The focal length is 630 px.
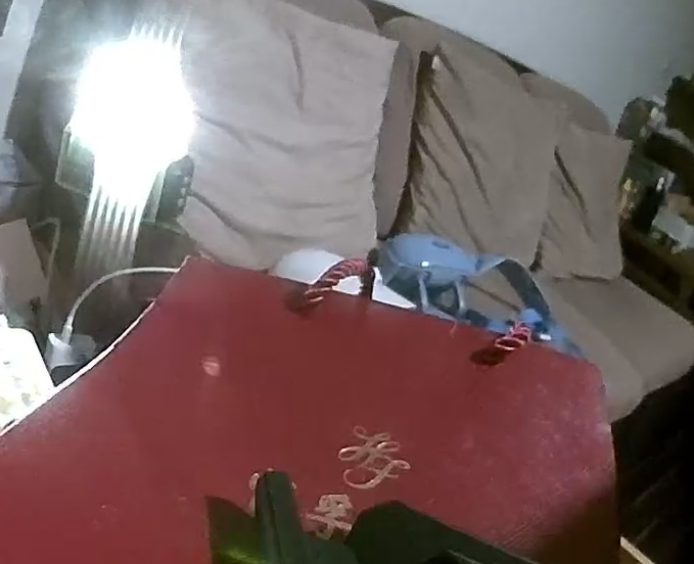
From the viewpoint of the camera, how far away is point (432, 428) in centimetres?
16.4

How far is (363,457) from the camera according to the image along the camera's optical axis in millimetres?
151

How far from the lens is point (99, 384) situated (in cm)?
14.4

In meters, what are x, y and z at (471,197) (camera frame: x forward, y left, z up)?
(1.496, -0.307, 0.204)

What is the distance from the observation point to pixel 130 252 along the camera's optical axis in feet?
2.123

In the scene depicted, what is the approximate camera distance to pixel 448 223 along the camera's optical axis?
1.463 meters

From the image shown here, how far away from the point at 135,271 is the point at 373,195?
76.5cm

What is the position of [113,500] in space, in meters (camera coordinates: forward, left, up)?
(0.113, 0.046, -0.044)

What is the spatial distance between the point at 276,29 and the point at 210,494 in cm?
107.1

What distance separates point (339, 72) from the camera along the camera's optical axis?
117.5cm

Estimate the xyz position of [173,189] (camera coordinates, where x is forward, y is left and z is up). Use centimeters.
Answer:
(68.7, 19.5, 10.7)

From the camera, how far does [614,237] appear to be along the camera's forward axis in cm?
202.8

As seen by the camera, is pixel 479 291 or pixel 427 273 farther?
pixel 479 291

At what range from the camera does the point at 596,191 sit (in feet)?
6.347

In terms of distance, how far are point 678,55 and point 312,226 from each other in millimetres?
2647

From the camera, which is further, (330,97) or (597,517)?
(330,97)

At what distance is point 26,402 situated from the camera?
35.3 cm

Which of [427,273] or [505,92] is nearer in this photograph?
[427,273]

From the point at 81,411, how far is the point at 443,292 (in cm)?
111.9

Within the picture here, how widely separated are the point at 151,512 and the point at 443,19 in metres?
1.746

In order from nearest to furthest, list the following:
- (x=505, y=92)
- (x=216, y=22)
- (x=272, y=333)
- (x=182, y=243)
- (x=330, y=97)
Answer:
1. (x=272, y=333)
2. (x=182, y=243)
3. (x=216, y=22)
4. (x=330, y=97)
5. (x=505, y=92)

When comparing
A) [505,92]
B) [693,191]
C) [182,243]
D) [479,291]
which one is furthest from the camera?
[693,191]

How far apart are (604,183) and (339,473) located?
6.785 feet
